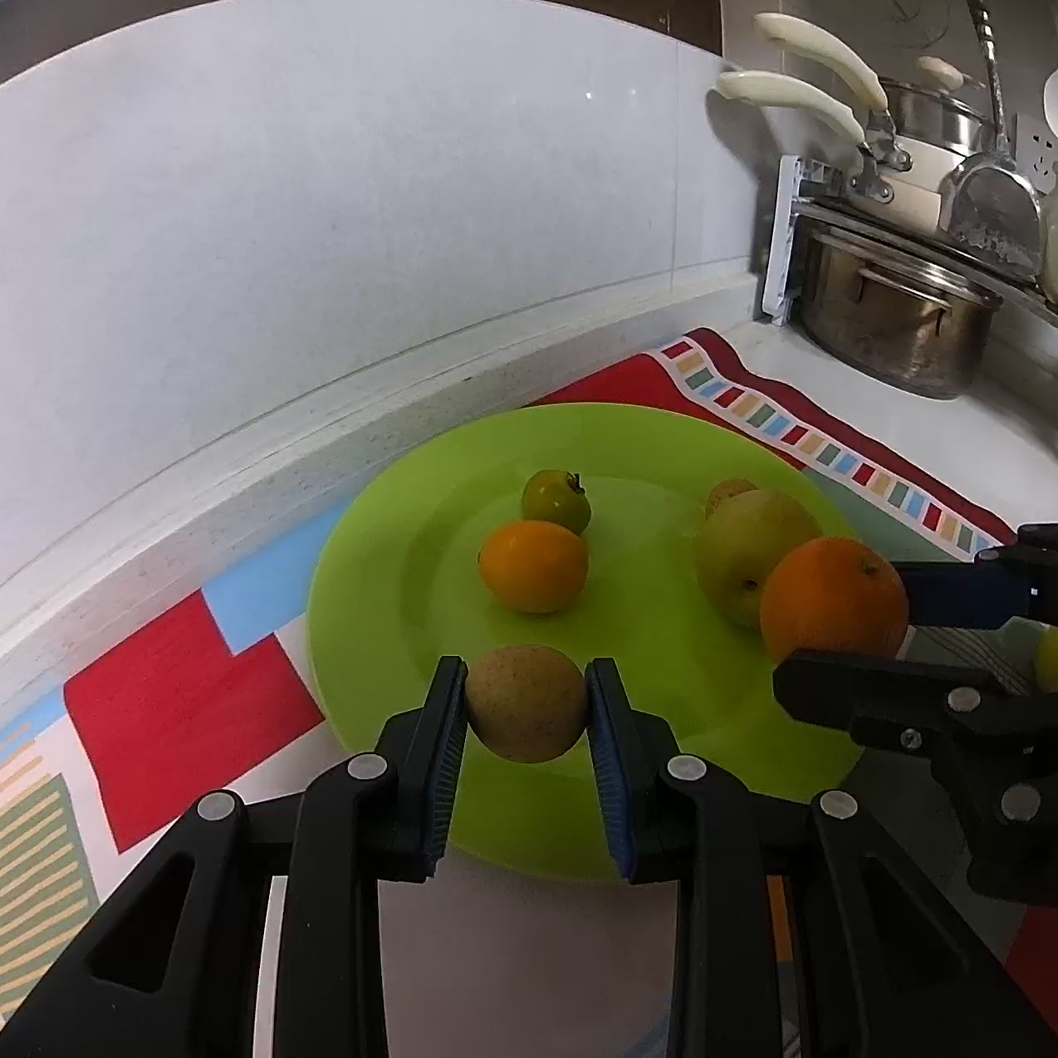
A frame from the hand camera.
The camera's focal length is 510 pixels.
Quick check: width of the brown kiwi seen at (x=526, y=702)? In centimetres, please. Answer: 2.5 cm.
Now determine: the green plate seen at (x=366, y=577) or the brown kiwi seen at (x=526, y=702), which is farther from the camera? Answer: The green plate.
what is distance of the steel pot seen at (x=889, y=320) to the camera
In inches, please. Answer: 11.8 in.
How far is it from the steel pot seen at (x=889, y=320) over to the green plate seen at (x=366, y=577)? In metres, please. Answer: 0.410 m.
